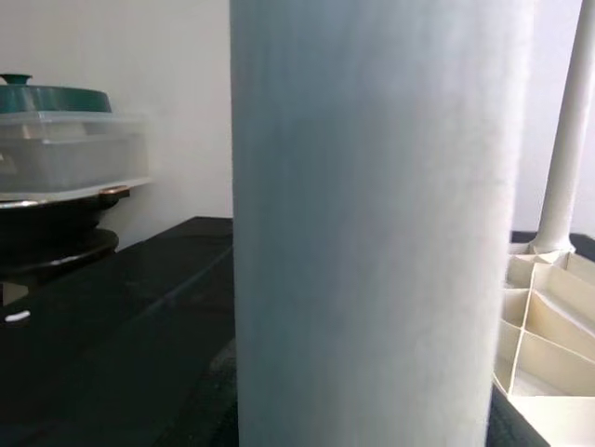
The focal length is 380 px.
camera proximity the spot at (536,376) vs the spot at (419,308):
the spot at (419,308)
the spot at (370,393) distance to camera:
6 cm
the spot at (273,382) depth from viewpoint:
6 cm
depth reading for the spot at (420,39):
5 cm
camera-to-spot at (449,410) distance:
6 cm
